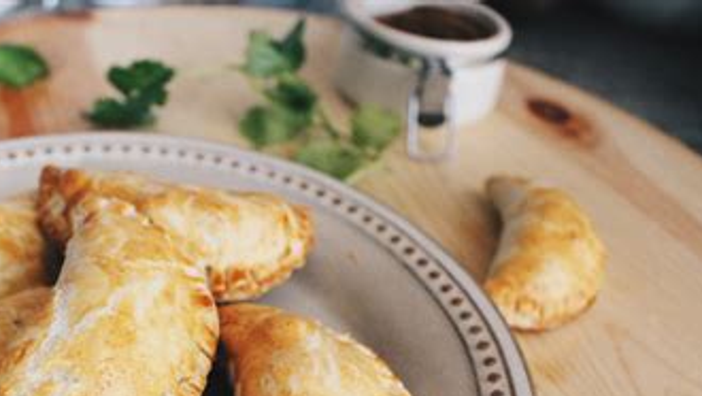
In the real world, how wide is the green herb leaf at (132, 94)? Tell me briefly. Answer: About 4.4 cm across.
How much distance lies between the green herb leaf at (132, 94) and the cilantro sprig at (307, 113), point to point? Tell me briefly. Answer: Looks like 8.6 cm.
